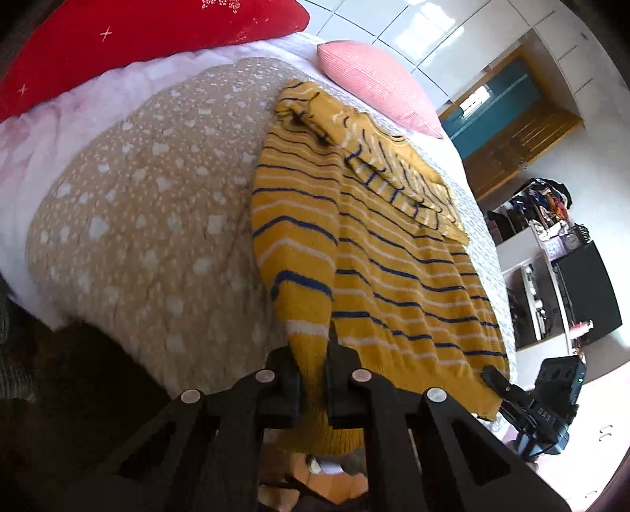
Check which of the pink cushion located at [378, 87] and the beige spotted quilt located at [130, 221] is farther from the camera. Answer in a sentence.
I think the pink cushion.

what depth is the spot at pixel [373, 75] at
Answer in a sentence.
Its depth is about 45 cm.

Compute the depth of the spot at pixel [503, 160] in camera coordinates. Answer in a sentence.
The depth is 212 cm.

How much distance separates the camera from the spot at pixel [486, 129]? Tell me briefly.
Roughly 243 cm.

